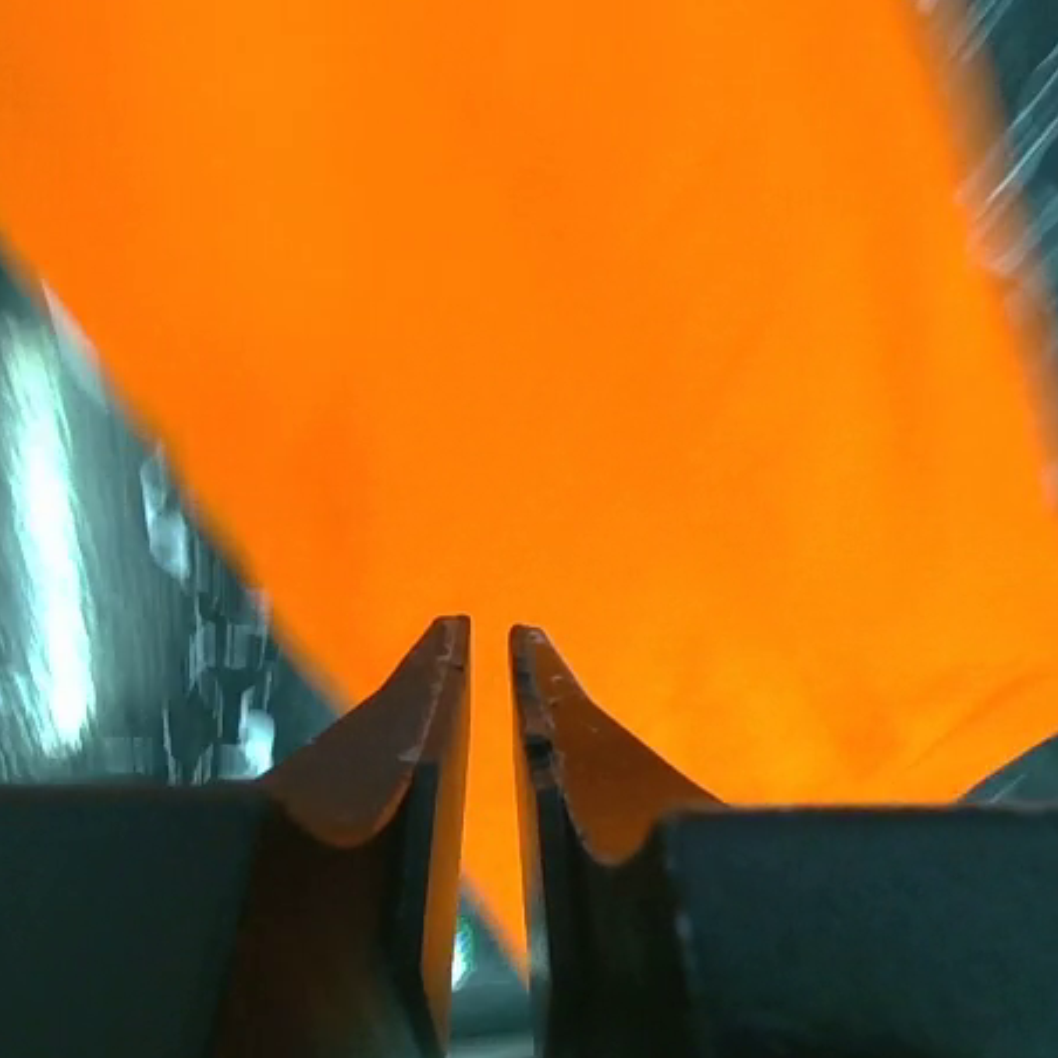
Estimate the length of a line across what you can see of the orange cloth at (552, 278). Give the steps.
Real size ≈ 21.5 cm
Edge pixels: (204, 504), (924, 38)
Size in pixels = sqrt((924 - 204)^2 + (504 - 38)^2) = 858 px
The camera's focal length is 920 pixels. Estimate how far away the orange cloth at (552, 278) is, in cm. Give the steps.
Depth = focal length * real size / size in pixels = 920 * 21.5 / 858 = 23.1 cm
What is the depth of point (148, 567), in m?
0.217
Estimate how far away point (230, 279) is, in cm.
20.2
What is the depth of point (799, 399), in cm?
24.8
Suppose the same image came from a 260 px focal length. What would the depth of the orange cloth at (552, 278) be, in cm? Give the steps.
Depth = focal length * real size / size in pixels = 260 * 21.5 / 858 = 6.5 cm
